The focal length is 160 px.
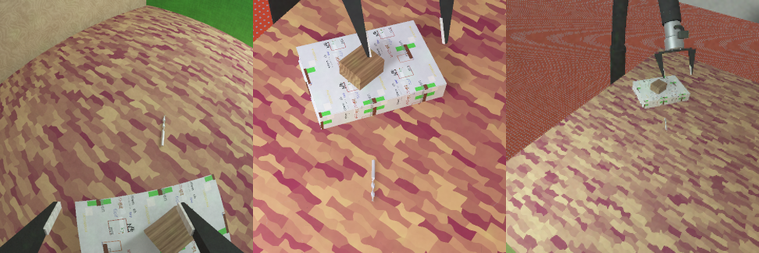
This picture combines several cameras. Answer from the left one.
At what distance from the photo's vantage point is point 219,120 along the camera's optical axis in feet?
0.986

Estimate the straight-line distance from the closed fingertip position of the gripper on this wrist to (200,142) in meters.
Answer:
0.214

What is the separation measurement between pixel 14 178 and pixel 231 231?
0.414 meters

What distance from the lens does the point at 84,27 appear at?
55.5 centimetres

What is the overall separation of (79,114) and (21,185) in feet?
0.620

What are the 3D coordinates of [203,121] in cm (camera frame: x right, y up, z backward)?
(15.6, 1.1, -30.2)

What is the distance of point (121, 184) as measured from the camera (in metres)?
0.250

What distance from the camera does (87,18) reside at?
535mm

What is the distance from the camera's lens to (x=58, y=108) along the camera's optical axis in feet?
1.119

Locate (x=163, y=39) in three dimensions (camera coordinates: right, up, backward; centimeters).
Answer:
(12.0, 28.4, -46.8)

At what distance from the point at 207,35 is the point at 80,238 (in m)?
0.691

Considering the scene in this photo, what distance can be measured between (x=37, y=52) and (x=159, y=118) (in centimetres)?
49.0

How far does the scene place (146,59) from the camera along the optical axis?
0.411 m

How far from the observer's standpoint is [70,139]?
298 mm

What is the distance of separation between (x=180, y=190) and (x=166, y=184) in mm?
42

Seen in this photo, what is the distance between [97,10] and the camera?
0.538m

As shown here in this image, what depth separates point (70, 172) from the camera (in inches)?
10.39

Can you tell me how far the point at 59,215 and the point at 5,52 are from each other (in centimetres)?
50.7

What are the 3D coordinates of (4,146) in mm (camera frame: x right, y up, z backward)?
(-283, -47, -297)
